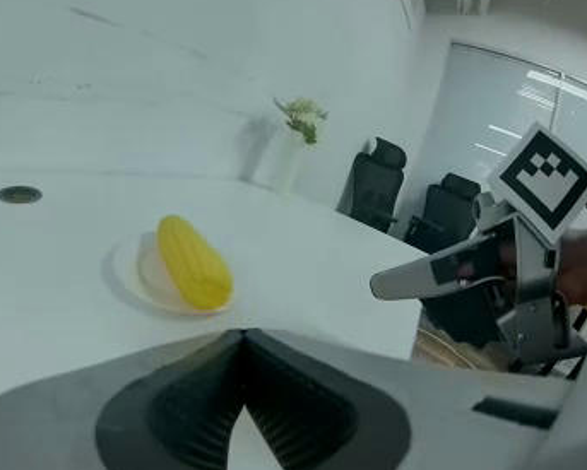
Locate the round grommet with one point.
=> x=21, y=192
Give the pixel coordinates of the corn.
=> x=195, y=262
